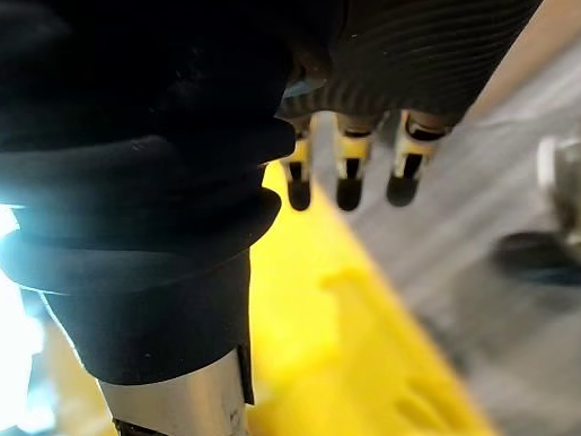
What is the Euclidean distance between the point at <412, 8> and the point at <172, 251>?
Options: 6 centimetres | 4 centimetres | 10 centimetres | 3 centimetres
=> 6 centimetres
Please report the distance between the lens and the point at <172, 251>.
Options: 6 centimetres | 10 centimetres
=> 6 centimetres
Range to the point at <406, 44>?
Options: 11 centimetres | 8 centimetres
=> 8 centimetres
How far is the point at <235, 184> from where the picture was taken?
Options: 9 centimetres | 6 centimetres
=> 6 centimetres
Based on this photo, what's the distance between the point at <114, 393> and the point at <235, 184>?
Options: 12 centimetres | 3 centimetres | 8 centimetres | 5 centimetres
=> 5 centimetres
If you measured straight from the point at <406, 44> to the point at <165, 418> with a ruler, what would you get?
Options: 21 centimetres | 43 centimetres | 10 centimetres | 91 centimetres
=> 10 centimetres
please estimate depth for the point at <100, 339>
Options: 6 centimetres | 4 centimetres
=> 6 centimetres
